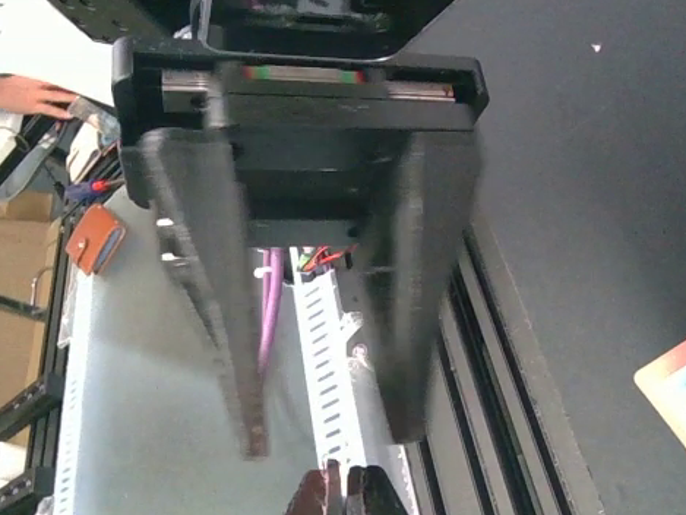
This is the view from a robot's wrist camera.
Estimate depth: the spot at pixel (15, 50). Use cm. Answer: 34.9 centimeters
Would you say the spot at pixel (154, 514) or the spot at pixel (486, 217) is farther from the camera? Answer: the spot at pixel (154, 514)
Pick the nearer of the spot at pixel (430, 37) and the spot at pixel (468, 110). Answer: the spot at pixel (468, 110)
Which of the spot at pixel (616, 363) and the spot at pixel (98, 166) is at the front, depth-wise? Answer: the spot at pixel (616, 363)
